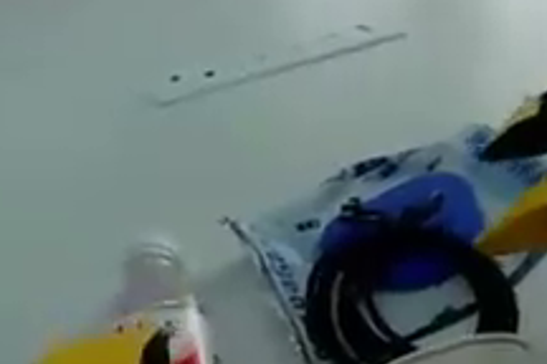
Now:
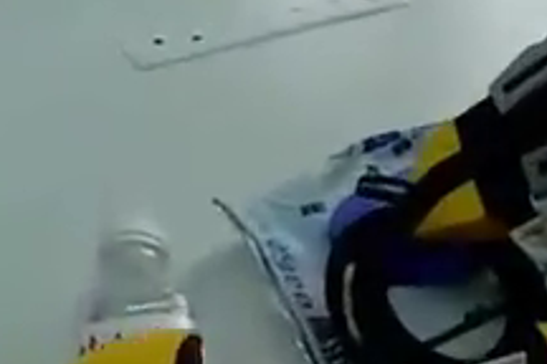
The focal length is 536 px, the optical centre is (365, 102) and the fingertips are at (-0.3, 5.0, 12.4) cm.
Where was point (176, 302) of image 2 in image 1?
[186, 300]
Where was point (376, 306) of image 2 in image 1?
[359, 308]
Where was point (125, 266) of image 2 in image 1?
[144, 274]
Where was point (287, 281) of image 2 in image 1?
[284, 286]
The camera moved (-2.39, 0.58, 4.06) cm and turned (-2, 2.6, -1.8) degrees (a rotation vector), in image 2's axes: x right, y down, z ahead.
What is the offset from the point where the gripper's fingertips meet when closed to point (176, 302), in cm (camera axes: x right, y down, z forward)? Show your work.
Same point in image 1: (186, 300)
Lens distortion: too large to triangulate
Depth ≈ 17.7 cm
Right of the camera ≈ -6.9 cm
Down from the camera ≈ 7.3 cm
Offset = (right, down, depth) - fingertips = (-6.9, 7.3, 17.7) - (-0.3, 5.0, 12.4) = (-6.6, 2.3, 5.3) cm
Between the fingers? no
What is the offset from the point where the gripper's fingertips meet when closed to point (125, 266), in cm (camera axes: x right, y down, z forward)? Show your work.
Same point in image 1: (144, 274)
Lens distortion: too large to triangulate
Depth ≈ 19.4 cm
Right of the camera ≈ -9.7 cm
Down from the camera ≈ 6.7 cm
Offset = (right, down, depth) - fingertips = (-9.7, 6.7, 19.4) - (-0.3, 5.0, 12.4) = (-9.4, 1.7, 7.0) cm
Between the fingers? no
